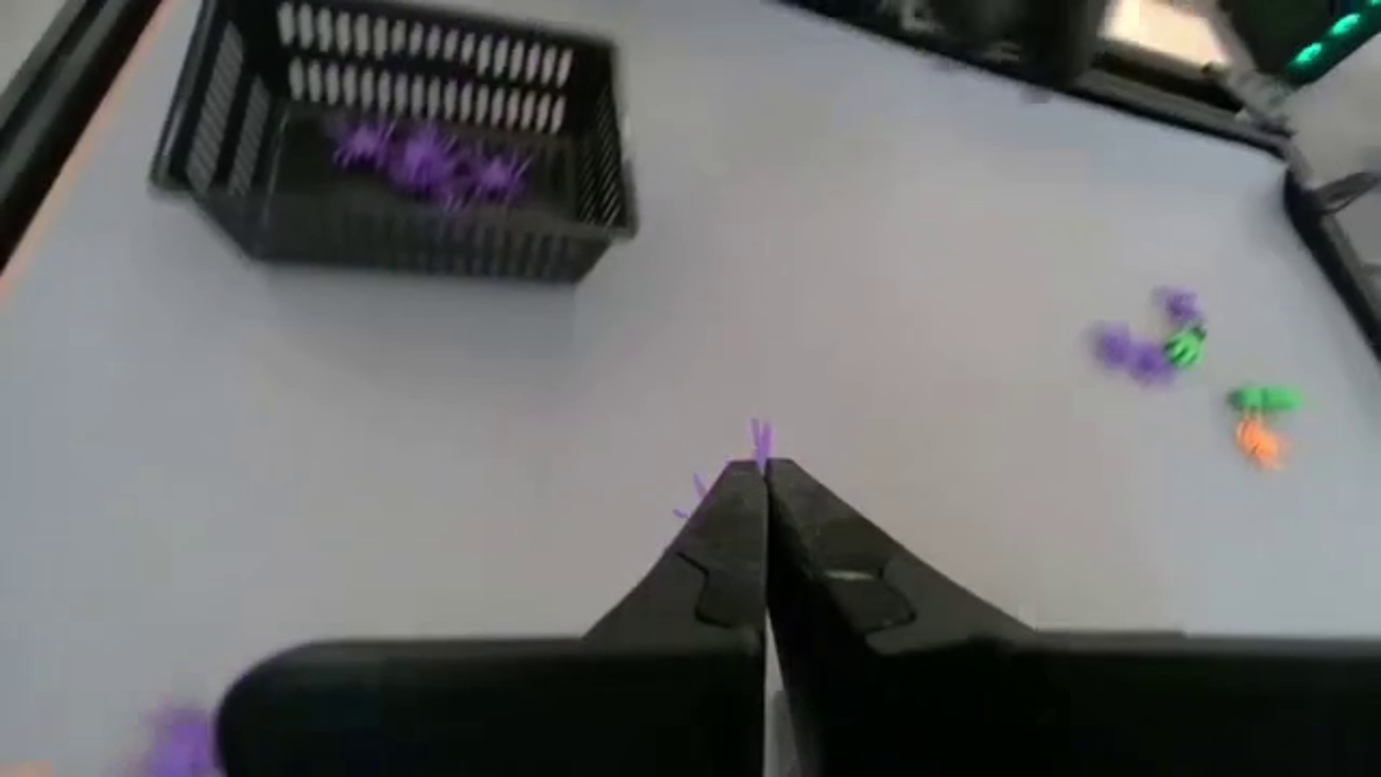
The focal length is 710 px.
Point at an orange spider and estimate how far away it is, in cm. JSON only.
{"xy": [1259, 441], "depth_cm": 36.3}
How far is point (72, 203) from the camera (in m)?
0.26
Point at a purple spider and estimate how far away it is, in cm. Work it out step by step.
Location: (361, 137)
Opposite edges: (337, 143), (391, 143)
Size in pixels = 391 - 337 = 54 px
Actual size ≈ 2.2 cm
Distance = focal length · actual size / size in pixels = 710 · 2.2 / 54 = 28.9 cm
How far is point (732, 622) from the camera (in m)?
0.06
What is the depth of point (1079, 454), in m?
0.33
